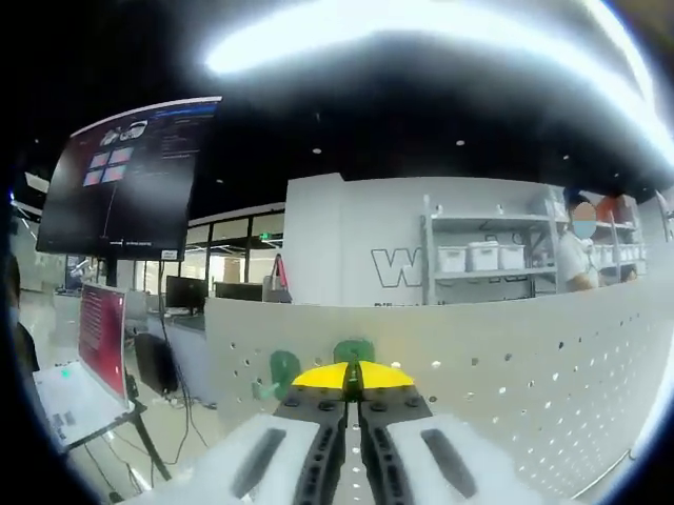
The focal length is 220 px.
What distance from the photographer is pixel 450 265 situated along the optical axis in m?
1.894

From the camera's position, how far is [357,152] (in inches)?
94.03

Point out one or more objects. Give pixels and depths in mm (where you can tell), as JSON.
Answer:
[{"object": "large wall screen", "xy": [133, 179]}, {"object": "pegboard", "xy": [495, 368], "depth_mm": 110}, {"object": "laptop", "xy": [88, 347]}, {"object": "mounted hook", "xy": [283, 368], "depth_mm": 141}]

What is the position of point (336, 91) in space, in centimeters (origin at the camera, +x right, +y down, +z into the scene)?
(-12.3, -149.7, 157.3)

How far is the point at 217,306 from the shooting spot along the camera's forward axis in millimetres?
163

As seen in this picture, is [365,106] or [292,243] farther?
[292,243]

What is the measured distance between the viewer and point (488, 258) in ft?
5.788

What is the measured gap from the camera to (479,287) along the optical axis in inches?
90.69

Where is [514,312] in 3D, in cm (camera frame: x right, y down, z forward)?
(10.6, 3.5, 11.2)

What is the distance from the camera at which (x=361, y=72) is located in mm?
1364

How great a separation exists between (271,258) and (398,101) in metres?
2.904

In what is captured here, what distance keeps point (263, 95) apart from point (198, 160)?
1924 millimetres

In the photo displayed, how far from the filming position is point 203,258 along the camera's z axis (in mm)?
3846

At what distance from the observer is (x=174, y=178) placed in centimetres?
27.5

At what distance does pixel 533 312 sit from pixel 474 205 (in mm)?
2860

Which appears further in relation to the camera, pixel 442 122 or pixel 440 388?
pixel 442 122

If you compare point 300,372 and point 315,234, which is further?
point 315,234

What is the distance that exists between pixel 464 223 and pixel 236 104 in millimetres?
2630
